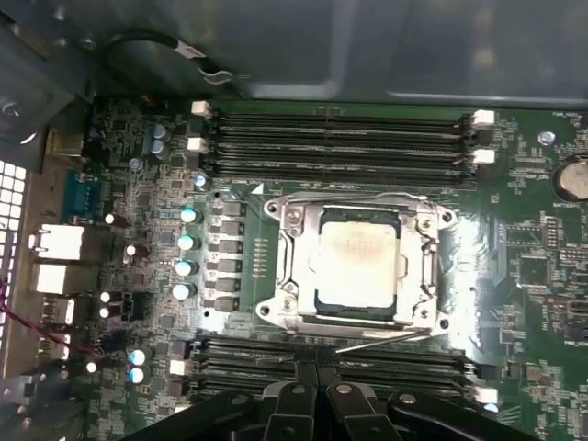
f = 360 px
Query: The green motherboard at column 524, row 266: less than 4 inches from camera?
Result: No.
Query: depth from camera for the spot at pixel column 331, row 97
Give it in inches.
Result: Looks like 8 inches.
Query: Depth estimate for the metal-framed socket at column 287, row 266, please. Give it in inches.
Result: 8 inches from the camera.
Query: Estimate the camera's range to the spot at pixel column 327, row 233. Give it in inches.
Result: Roughly 8 inches.
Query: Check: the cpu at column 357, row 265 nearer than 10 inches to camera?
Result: Yes.
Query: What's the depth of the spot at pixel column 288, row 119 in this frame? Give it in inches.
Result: About 8 inches from the camera.
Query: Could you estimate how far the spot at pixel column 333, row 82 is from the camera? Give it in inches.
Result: The spot at pixel column 333, row 82 sits about 8 inches away.
